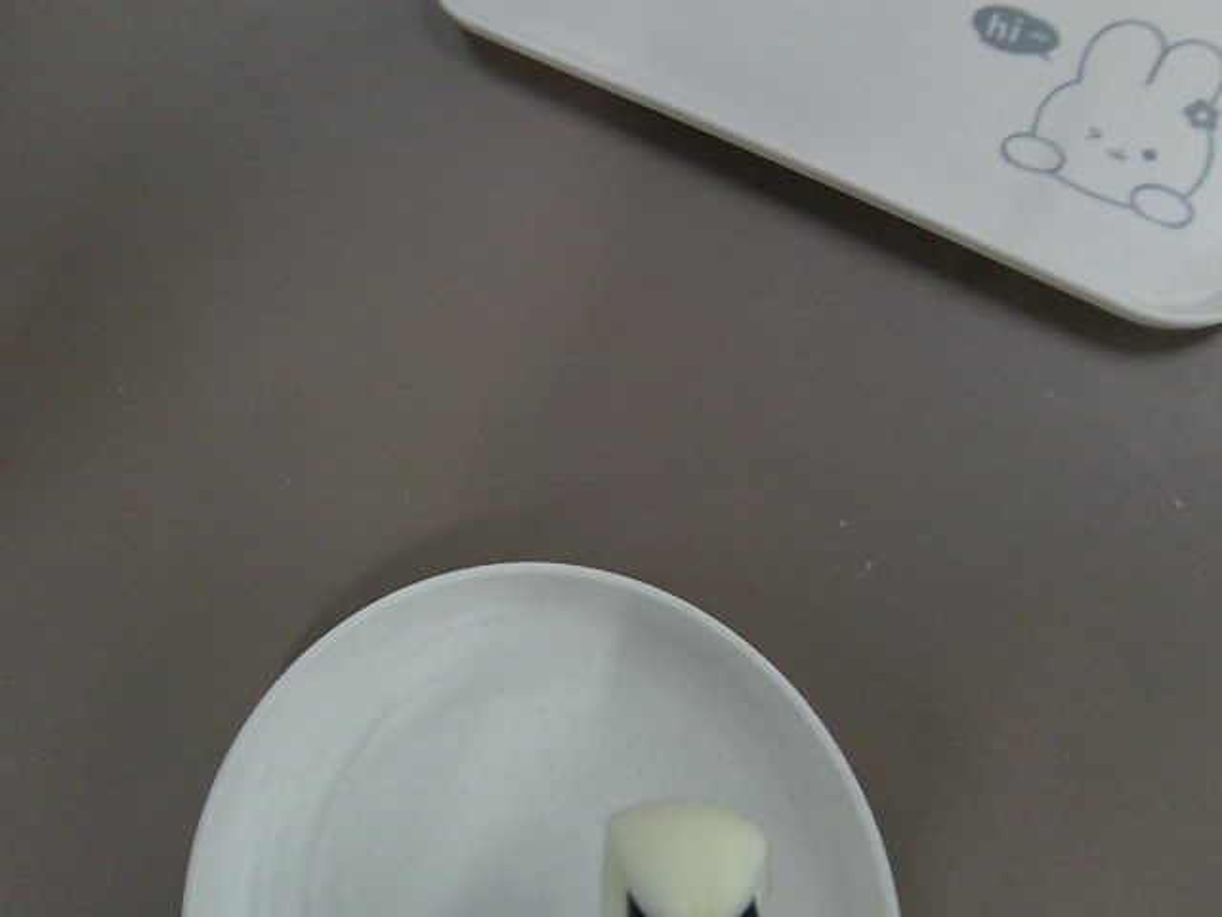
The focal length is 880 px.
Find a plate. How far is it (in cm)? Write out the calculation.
Position in the image: (440, 763)
Edges: (235, 740), (831, 740)
Apparent size = 831 - 235 = 596 px
Real size ≈ 17.1 cm
Distance from the camera = focal length × real size / apparent size = 880 × 17.1 / 596 = 25.2 cm
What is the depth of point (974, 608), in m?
0.26
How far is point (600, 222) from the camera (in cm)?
30.4
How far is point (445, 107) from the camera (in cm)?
32.5
